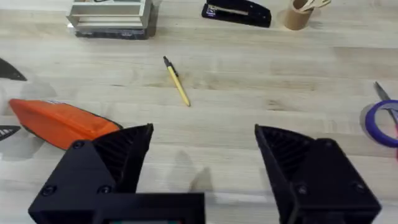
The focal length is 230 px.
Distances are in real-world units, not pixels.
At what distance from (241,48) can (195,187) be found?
353 millimetres

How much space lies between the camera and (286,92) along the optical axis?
1.721 ft

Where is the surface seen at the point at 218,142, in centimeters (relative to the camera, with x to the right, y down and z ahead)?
(3.4, 7.3, 48.4)

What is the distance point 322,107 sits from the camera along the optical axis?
0.506m

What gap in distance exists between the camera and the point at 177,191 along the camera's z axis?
0.449 meters

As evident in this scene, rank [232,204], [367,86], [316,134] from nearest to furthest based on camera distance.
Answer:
[232,204], [316,134], [367,86]

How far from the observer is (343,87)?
0.525m

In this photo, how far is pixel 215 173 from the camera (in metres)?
0.460

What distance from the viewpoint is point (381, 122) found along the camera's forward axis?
487 millimetres

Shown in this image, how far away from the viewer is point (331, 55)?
56.0 cm

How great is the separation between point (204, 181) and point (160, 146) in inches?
4.64

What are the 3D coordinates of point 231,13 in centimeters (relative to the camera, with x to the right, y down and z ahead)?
(7.9, -25.1, 60.0)

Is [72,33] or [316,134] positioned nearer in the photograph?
[316,134]

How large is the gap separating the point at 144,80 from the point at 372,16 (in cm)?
61.8

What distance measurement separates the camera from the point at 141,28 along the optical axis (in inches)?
22.22

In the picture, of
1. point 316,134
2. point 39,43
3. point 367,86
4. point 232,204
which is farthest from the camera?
point 39,43

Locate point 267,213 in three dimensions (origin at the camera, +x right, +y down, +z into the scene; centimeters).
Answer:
(12.3, 19.8, 42.9)

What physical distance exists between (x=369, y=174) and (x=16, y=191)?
27.75 inches

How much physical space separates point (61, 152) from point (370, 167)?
2.099ft

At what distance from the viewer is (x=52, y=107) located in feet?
1.477

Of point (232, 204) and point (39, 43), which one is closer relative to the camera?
point (232, 204)

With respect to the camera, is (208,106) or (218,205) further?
(208,106)

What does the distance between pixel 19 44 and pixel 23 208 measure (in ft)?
1.389
